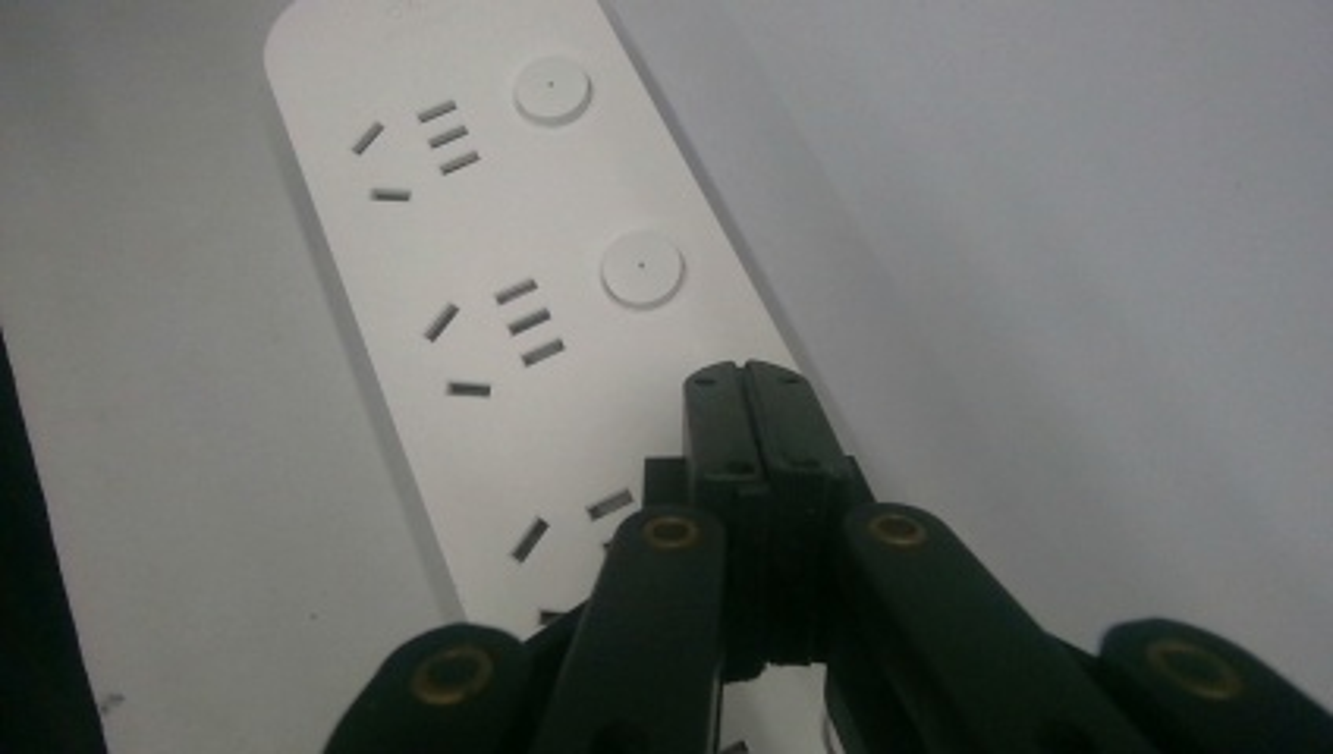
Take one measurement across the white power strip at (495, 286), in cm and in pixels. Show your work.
Physical size: about 6.6 cm
Edges: (363, 336), (705, 208)
Apparent size = sqrt((705 - 363)^2 + (336 - 208)^2) = 365 px
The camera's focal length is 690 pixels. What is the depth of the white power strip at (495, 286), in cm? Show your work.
Depth = focal length * physical size / apparent size = 690 * 6.6 / 365 = 12.5 cm
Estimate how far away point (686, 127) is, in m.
0.166
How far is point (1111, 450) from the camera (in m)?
0.143
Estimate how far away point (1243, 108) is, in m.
0.162
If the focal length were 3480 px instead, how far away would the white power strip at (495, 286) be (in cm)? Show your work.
Depth = focal length * physical size / apparent size = 3480 * 6.6 / 365 = 62.9 cm
